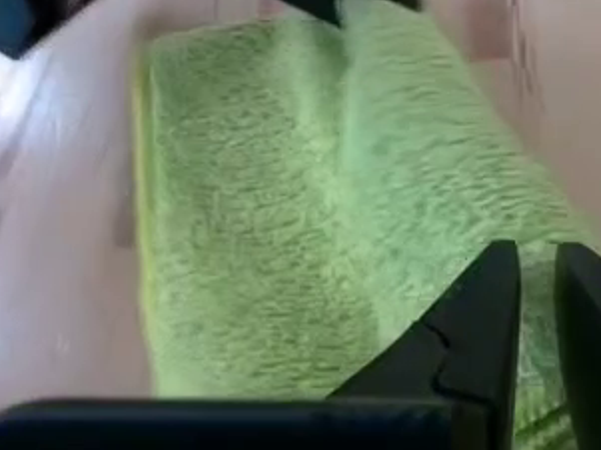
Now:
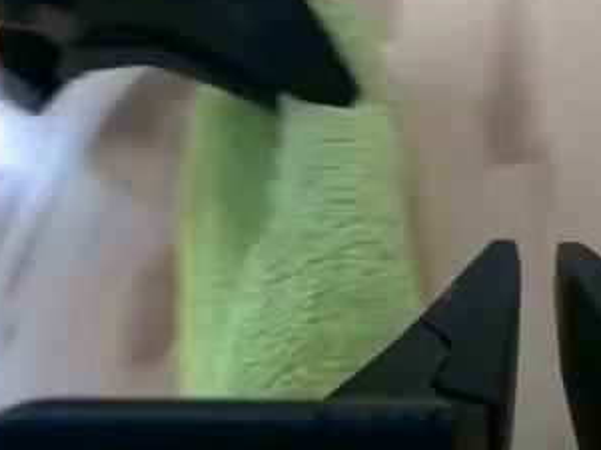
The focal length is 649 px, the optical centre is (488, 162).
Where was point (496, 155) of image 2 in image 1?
[478, 47]
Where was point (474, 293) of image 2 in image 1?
on the gripper
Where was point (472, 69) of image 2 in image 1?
out of view
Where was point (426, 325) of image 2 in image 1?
on the gripper
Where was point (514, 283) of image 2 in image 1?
on the gripper
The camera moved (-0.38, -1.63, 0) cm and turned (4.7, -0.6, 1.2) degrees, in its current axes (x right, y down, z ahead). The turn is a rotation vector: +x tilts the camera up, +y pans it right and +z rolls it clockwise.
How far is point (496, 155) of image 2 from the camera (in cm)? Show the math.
In image 1: (478, 47)
Lens distortion: small
Without the rotation = (478, 47) rotated by (-4.7, 0.6, -1.2) degrees = (483, 101)
Parallax in y = 101 - 155 = -54 px
Pixels from centre = 101 - 162 = -61 px
Depth = (focal length × move down - pixels from centre × move ahead) / parallax = (649 × (-1.63) - (-61) × 0) / (-54) = (-1057.87 - 0) / (-54) = -1057.87 / (-54) = 19.6 cm
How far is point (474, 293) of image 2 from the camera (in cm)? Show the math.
In image 1: it moves with the camera, so can't triangulate
Depth by eye ≈ 8.3 cm
